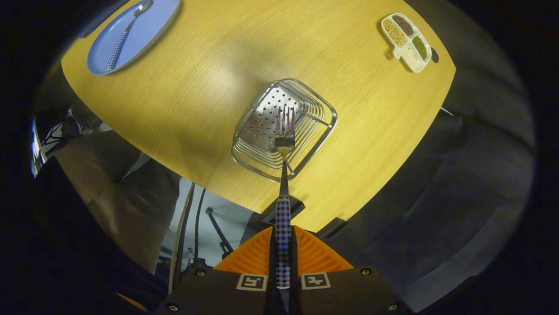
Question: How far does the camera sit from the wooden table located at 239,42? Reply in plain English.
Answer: Approximately 7.4in.

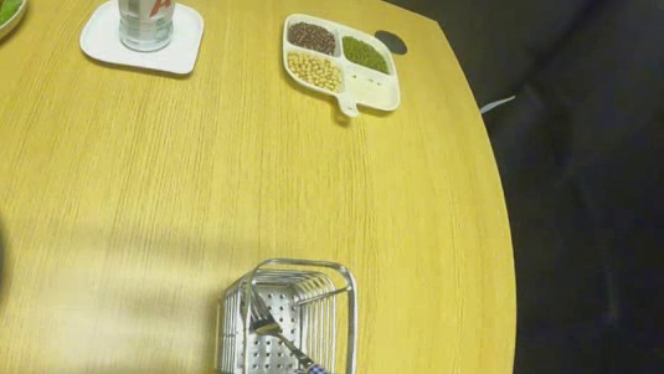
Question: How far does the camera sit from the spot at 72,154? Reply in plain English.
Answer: Approximately 12.4in.

